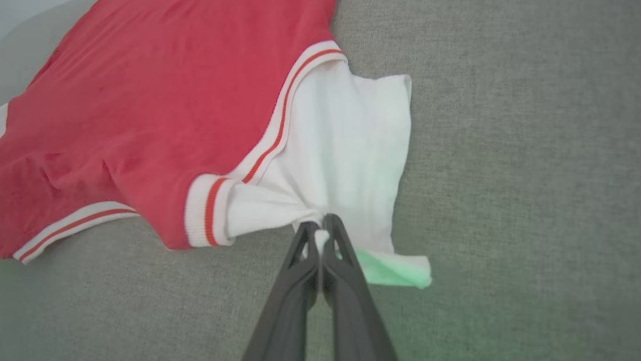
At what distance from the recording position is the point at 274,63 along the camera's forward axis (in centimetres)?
18.4

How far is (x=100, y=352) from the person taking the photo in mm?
177

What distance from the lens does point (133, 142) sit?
0.613 ft

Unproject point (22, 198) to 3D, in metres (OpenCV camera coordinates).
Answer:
(-0.245, 0.015, 0.215)

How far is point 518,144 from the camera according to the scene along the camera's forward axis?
0.457 ft

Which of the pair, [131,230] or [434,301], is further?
[131,230]

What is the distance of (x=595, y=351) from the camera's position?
0.359 ft

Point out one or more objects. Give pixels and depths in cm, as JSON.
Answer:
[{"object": "red garment", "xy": [167, 84], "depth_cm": 21.3}, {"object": "counter", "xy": [518, 141], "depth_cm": 14.0}]

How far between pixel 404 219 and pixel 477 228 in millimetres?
33

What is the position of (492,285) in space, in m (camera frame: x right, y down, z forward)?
(0.075, 0.046, 0.125)

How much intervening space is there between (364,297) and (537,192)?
11.2 centimetres

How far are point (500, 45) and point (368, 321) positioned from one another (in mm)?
173

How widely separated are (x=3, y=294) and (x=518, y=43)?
0.428 metres

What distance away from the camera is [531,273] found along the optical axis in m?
0.123

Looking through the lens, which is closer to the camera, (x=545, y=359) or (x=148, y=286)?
(x=545, y=359)

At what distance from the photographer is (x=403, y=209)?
14.3 cm

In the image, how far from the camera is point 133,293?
0.177 m

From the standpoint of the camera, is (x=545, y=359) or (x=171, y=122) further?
(x=171, y=122)
